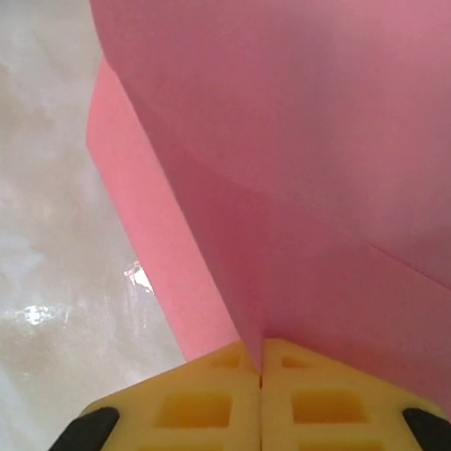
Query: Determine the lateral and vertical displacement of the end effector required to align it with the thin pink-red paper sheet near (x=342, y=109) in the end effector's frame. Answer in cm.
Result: Right by 1.5 centimetres, up by 5.0 centimetres
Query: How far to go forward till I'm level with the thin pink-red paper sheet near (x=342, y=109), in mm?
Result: Around 14 millimetres
